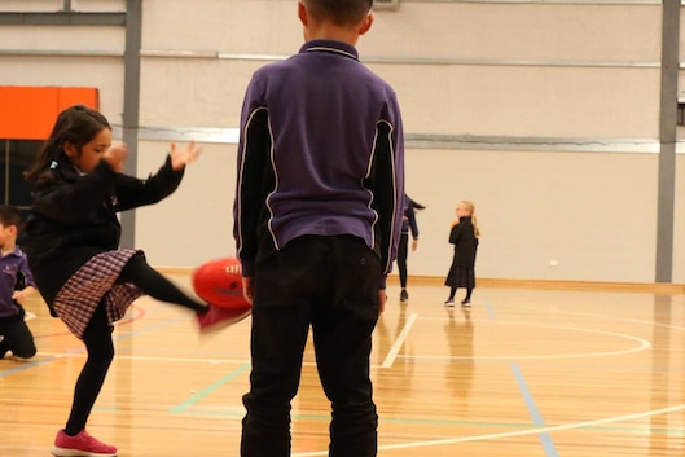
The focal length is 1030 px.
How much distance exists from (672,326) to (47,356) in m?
6.69

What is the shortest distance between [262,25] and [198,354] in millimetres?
11515

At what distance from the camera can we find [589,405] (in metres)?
5.69

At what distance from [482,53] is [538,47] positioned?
0.96 meters

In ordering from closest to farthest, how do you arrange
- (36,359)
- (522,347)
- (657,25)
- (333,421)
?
(333,421) → (36,359) → (522,347) → (657,25)

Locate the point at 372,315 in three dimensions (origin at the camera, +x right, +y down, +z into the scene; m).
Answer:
(0.08, 0.24, 2.86)

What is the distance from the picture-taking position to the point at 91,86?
18.7 meters

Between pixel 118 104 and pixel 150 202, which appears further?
pixel 118 104

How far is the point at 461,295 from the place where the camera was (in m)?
15.1

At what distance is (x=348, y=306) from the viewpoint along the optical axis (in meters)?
2.82

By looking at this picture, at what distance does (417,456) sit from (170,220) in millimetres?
14643

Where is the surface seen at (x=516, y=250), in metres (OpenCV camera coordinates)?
(3.03, 0.39, 18.03)

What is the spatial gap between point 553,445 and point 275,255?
7.33ft

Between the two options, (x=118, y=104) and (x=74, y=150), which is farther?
(x=118, y=104)

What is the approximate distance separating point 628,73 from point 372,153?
51.9 feet

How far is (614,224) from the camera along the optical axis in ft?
58.5

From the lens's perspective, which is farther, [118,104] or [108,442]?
[118,104]

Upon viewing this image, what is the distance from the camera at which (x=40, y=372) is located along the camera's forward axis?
21.3ft

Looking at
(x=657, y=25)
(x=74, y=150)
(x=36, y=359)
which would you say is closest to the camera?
(x=74, y=150)

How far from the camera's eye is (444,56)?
1800 centimetres

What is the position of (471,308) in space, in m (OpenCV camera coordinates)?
(1.60, 0.99, 12.71)

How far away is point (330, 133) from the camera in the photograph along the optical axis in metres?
2.82

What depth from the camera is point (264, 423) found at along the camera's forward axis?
9.40 feet
